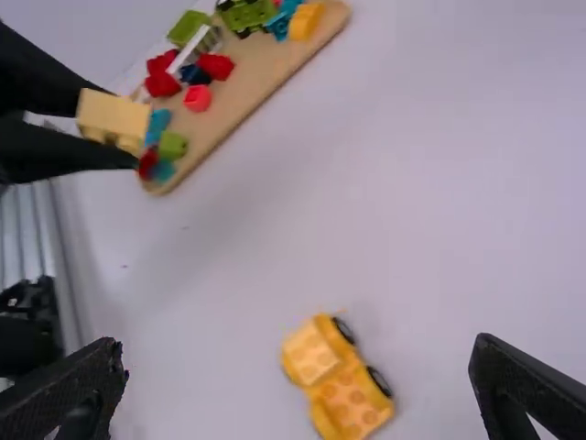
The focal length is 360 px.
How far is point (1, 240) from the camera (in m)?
0.583
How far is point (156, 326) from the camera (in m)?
0.411
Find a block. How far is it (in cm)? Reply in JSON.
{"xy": [114, 120], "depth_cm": 17.8}
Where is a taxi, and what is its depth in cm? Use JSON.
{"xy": [338, 376], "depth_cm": 27.8}
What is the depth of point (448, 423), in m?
0.252
